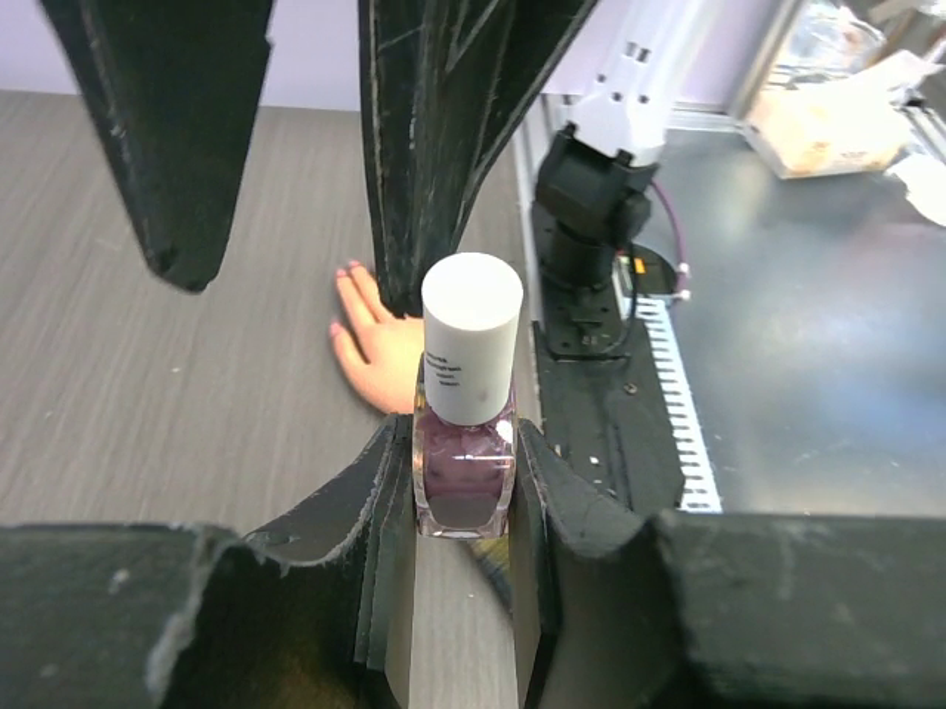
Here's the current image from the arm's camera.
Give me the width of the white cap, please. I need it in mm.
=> I'd estimate 14 millimetres.
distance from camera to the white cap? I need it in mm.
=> Somewhere near 87 millimetres.
